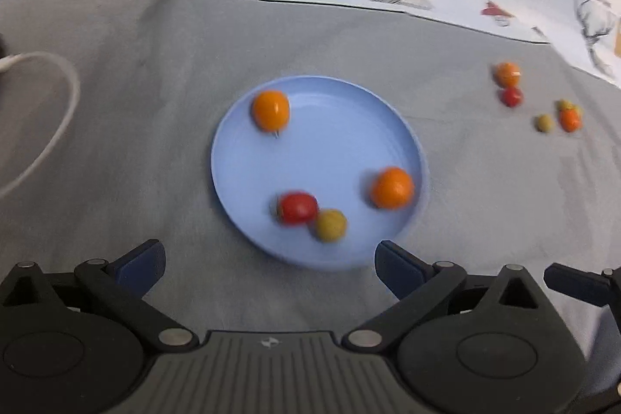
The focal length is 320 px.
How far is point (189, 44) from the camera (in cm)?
37.8
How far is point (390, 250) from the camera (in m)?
0.124
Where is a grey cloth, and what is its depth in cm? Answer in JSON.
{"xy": [162, 60], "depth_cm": 33.3}
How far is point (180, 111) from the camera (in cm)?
33.2
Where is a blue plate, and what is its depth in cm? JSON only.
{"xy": [343, 134], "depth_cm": 31.6}
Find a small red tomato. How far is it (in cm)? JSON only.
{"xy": [297, 208], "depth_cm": 25.7}
